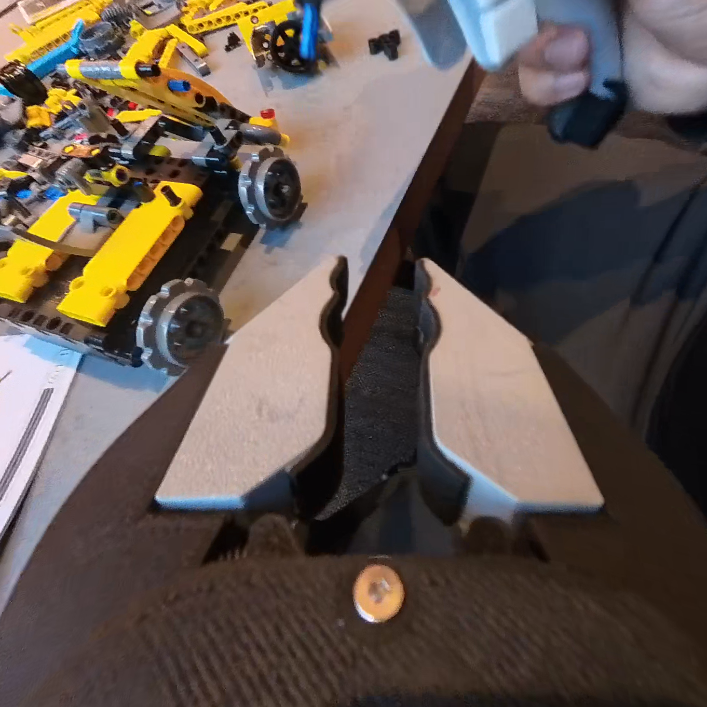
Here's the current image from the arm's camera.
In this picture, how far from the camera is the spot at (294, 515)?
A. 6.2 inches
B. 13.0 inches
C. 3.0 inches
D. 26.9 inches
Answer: C.
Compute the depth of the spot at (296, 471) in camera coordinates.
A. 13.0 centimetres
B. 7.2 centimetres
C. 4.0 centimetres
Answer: B.
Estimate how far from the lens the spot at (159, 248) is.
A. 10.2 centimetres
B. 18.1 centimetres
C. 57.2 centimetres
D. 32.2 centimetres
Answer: B.
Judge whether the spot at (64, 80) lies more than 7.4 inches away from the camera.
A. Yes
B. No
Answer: A.
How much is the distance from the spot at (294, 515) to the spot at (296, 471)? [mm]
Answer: 9 millimetres
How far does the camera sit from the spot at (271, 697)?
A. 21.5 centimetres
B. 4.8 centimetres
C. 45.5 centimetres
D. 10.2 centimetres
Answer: B.
